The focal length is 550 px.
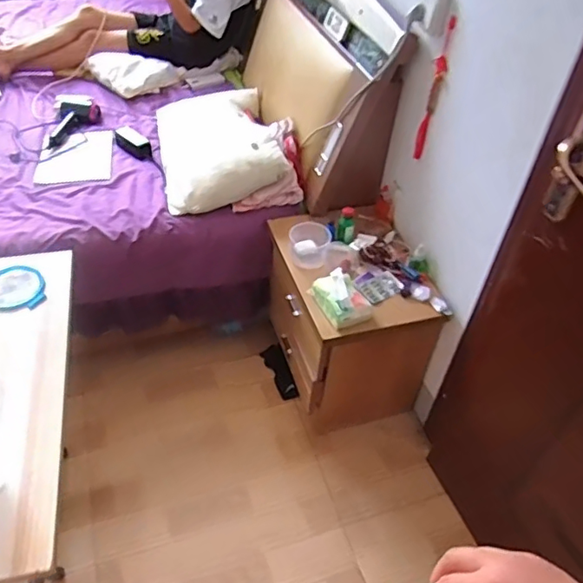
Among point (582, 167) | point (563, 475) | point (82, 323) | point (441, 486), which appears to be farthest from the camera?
point (82, 323)

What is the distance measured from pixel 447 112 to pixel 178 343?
99.7 centimetres

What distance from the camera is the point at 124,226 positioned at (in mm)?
1422

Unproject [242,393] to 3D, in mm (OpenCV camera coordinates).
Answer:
(-147, 306, 1637)

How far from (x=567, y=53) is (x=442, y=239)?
0.512m

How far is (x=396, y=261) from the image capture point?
1.334 m

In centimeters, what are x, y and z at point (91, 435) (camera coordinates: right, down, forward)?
(-55.4, 40.1, 151.3)

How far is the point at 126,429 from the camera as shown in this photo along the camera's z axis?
5.099ft

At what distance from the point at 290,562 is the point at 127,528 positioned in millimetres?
424

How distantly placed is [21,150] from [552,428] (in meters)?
1.614

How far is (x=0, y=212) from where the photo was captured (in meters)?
1.421

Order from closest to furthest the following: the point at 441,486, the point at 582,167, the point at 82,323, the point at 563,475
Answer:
the point at 582,167
the point at 563,475
the point at 441,486
the point at 82,323

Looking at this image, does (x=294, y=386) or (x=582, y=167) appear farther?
(x=294, y=386)

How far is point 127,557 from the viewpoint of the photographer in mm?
1299

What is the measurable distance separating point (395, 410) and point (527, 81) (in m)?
0.926

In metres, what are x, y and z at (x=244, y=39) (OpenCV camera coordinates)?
(-0.173, -0.924, 2.023)

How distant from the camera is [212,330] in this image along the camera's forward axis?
66.20 inches

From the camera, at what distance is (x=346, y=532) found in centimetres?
132.5

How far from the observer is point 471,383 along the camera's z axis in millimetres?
1348

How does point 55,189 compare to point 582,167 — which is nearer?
point 582,167

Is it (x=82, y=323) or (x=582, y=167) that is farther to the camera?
(x=82, y=323)

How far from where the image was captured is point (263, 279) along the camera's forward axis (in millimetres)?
1662

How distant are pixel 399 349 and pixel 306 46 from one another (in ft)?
2.991
